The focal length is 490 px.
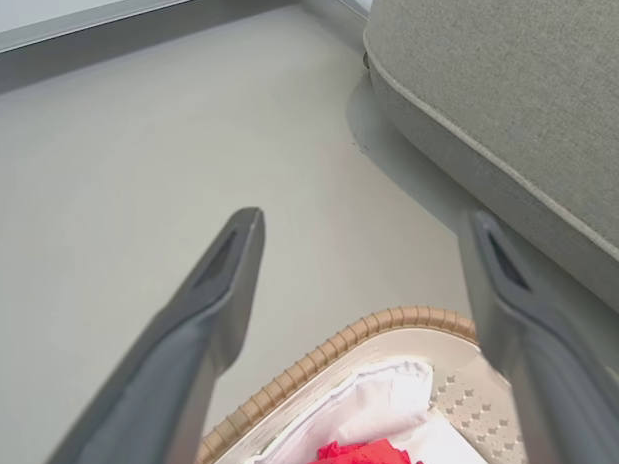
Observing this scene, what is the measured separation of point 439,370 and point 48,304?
10.42 inches

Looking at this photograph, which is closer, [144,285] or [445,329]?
[445,329]

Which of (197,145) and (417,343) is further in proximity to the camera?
(197,145)

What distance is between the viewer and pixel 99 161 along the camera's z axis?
0.430 metres

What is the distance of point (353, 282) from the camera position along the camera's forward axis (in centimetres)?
40.6

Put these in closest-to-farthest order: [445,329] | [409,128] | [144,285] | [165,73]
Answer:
[445,329] < [144,285] < [409,128] < [165,73]

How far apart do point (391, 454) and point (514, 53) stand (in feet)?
0.847

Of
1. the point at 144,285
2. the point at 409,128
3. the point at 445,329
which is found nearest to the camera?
the point at 445,329

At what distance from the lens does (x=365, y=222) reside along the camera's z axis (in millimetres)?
444

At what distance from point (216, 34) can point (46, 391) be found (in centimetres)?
41.2

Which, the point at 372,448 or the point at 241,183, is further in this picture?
the point at 241,183

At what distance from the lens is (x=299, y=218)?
1.422 feet

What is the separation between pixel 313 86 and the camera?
1.781ft

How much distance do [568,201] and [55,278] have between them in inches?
14.47

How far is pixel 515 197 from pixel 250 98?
0.286 metres

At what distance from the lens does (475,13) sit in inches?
12.65

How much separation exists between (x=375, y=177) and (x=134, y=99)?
0.244 m

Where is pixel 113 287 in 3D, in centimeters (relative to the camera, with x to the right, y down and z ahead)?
(-14.0, 4.0, 36.8)

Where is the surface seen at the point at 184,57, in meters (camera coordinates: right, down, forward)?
(-0.134, -0.189, 0.531)

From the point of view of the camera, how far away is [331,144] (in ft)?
1.624

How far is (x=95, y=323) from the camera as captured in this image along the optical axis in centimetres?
35.2

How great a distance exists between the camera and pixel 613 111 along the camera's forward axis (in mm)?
283

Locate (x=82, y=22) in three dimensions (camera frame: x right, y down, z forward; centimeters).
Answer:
(-21.7, -20.1, 47.2)
